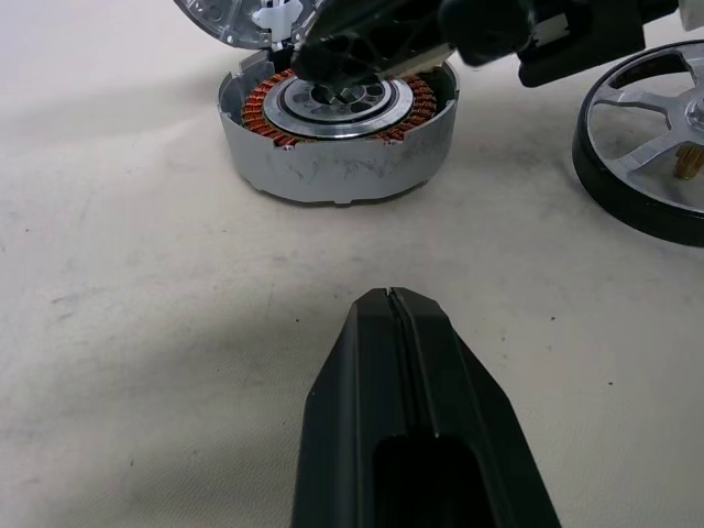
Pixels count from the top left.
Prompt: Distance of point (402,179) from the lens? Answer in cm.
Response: Roughly 15.5 centimetres.

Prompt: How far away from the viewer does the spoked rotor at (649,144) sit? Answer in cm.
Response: Roughly 15.3 centimetres.

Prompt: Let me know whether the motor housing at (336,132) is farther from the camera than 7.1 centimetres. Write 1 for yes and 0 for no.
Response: 1

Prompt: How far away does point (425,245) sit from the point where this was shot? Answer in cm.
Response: Roughly 14.7 centimetres.

